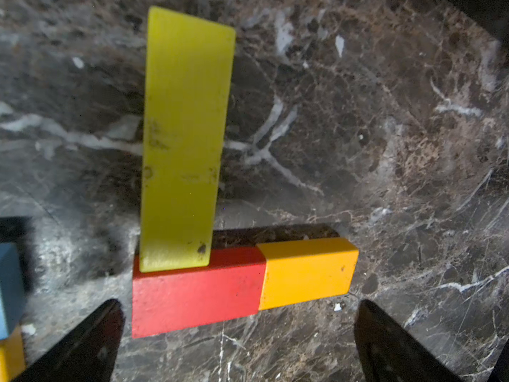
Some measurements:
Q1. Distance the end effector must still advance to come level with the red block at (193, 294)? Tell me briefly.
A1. Approx. 13 mm.

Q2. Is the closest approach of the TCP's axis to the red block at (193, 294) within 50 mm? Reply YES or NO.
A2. YES

